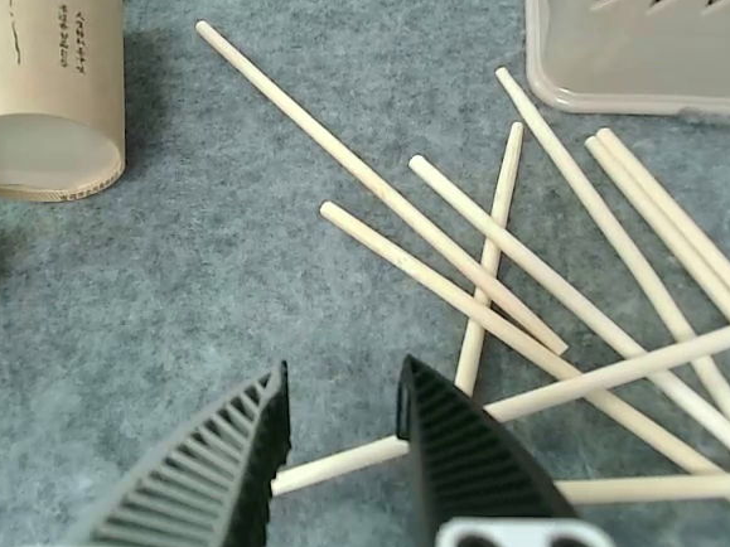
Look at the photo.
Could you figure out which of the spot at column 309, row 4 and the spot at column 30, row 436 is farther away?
The spot at column 309, row 4.
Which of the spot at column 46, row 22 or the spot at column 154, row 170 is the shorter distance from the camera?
The spot at column 46, row 22.
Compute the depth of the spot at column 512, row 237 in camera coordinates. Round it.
Approximately 19 cm.
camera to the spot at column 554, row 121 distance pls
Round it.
Approximately 22 cm.
